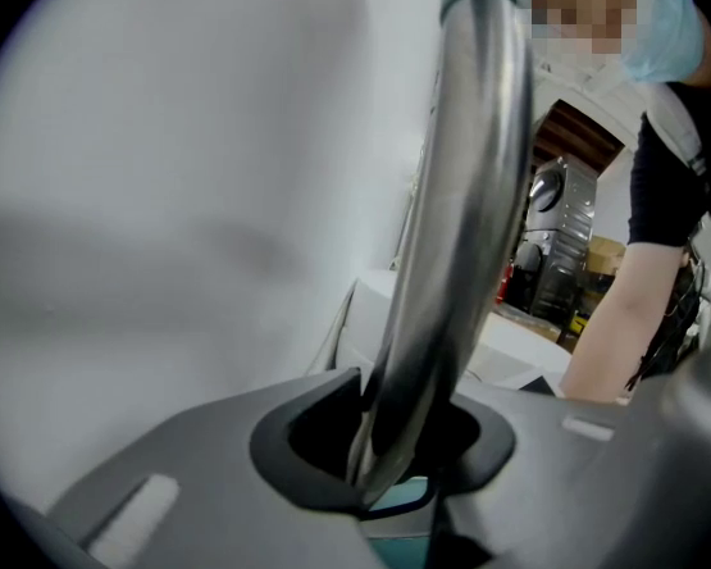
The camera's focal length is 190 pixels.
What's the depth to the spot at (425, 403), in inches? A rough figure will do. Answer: 3 in
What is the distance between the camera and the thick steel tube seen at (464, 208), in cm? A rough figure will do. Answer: 5 cm
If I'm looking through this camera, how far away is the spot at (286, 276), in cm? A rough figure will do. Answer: 16 cm
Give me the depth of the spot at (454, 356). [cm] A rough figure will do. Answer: 6 cm
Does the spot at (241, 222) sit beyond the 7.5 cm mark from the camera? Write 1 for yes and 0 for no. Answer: 1
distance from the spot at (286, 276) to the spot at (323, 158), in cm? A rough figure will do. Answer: 11 cm
